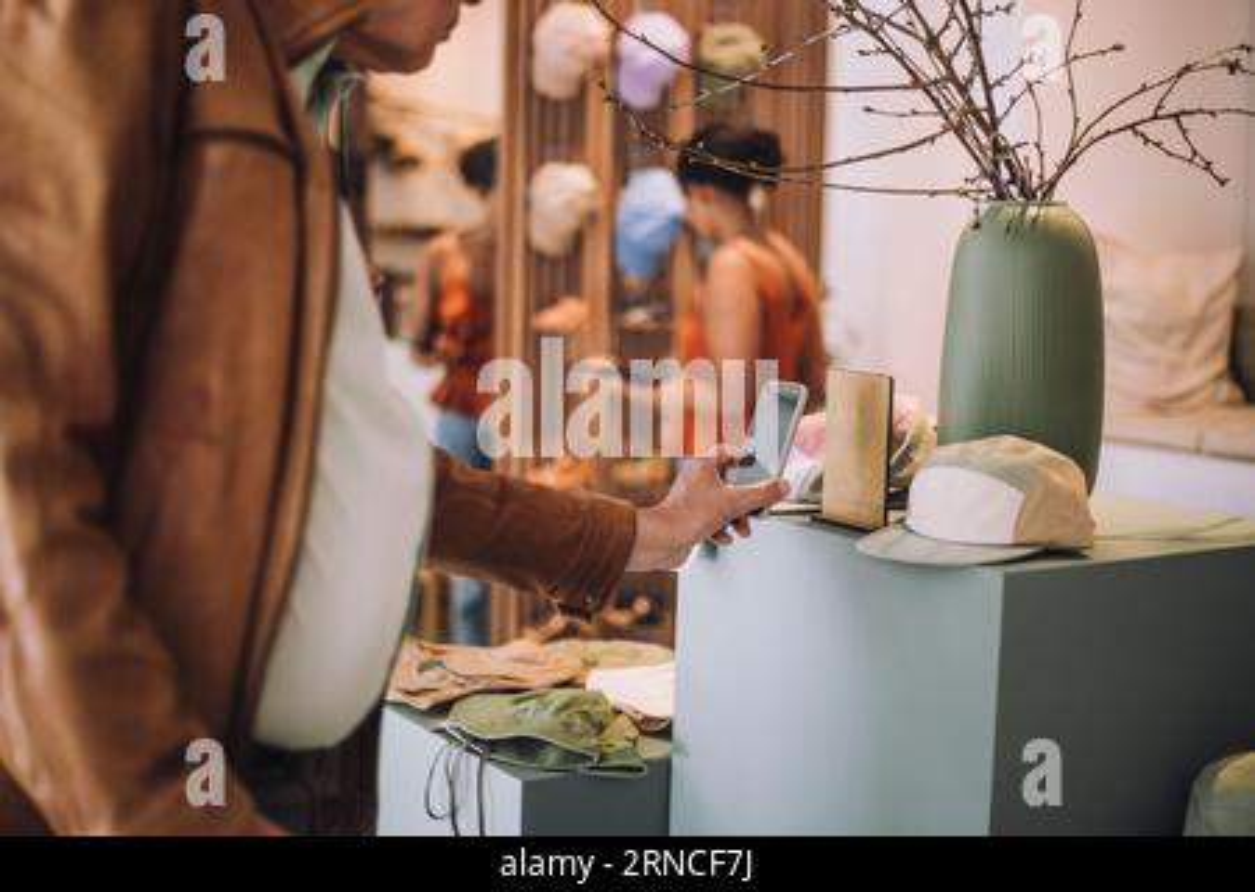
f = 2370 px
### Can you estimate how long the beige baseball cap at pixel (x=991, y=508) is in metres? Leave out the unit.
0.27

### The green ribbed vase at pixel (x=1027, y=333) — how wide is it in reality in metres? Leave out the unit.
0.19

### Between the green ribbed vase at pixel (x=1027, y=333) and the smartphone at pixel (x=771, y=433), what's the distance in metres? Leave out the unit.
0.35

